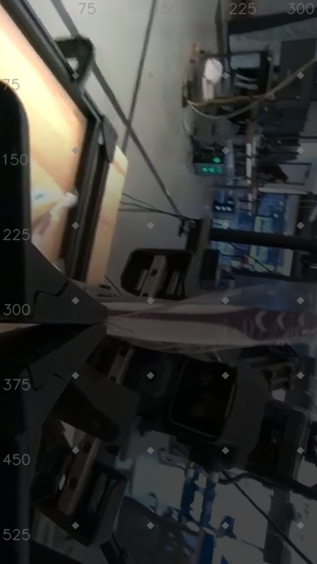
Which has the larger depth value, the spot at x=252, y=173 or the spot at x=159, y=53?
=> The spot at x=252, y=173
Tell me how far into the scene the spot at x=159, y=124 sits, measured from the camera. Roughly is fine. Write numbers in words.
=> Three hundred twenty-eight centimetres
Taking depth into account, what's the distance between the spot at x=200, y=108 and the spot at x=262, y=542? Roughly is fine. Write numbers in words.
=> Five hundred seventy-eight centimetres
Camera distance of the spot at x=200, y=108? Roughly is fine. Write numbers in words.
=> Four hundred twelve centimetres
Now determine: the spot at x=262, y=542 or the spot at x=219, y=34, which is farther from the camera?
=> The spot at x=219, y=34
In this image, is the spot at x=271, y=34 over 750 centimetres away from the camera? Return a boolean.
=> False
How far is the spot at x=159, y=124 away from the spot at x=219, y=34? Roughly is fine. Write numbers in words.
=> Two hundred ninety-six centimetres
